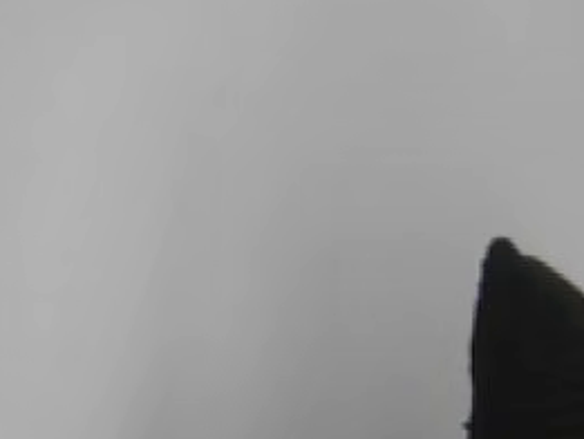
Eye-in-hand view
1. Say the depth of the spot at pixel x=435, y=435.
33.9cm
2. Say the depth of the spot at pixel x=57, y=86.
38.6cm
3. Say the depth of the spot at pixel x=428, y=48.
40.8cm
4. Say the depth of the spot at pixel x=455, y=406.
34.4cm
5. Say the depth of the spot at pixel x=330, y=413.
33.9cm
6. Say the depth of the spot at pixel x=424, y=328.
35.4cm
